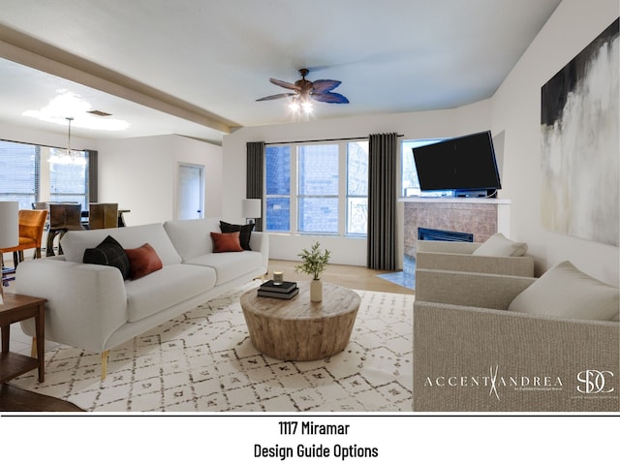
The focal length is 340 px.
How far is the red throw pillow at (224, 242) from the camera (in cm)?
410.5
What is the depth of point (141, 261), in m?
2.81
